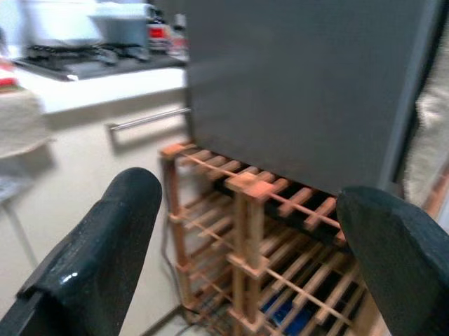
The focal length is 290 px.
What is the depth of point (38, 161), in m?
0.444
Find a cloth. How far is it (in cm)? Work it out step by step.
Location: (24, 132)
Edge pixels: (24, 89), (24, 152)
Span in pixels = 152 - 89 = 63 px
True span ≈ 8.7 cm
Distance = focal length * true span / span in pixels = 290 * 8.7 / 63 = 40.0 cm
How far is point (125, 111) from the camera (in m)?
0.530
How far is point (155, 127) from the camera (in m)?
0.585
